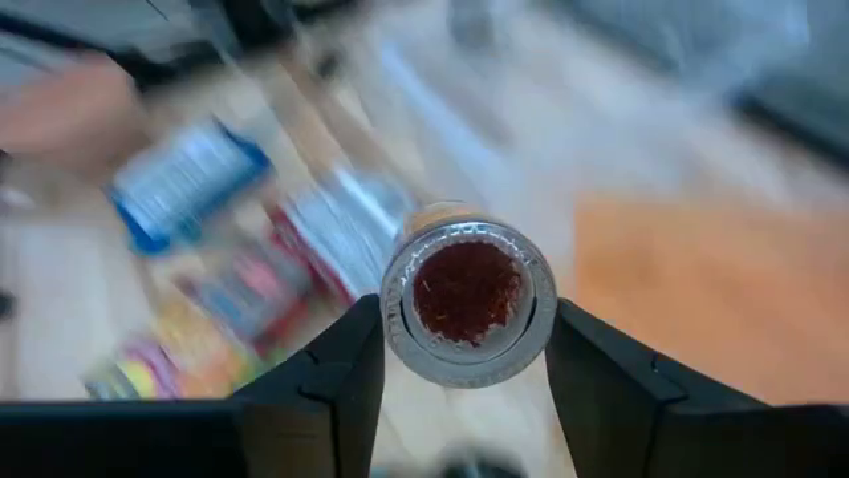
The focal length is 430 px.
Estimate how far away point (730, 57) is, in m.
0.499
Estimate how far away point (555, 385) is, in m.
0.094
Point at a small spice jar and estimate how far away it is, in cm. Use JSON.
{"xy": [467, 290], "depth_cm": 10.3}
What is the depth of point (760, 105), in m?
0.441
